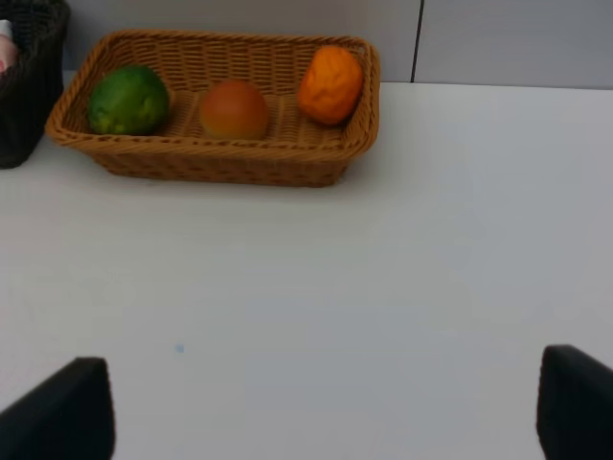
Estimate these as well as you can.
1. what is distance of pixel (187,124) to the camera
About 62 cm
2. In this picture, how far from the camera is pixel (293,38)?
About 62 cm
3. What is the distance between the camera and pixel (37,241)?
About 52 cm
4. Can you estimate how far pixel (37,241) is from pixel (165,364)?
About 18 cm
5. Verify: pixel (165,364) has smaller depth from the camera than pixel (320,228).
Yep
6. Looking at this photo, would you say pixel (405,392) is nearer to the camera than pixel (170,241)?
Yep
